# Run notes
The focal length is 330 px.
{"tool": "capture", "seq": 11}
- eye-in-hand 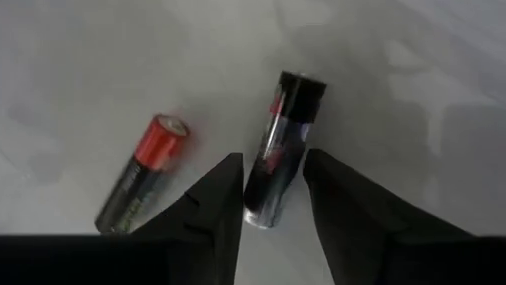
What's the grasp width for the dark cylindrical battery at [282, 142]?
1.3 cm
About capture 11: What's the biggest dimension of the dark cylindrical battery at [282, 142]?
4.7 cm
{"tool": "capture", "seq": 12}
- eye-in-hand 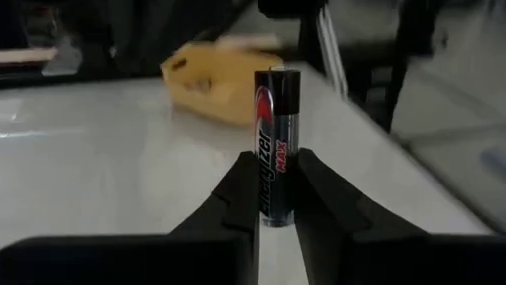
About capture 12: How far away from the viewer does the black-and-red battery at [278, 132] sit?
9.4 cm
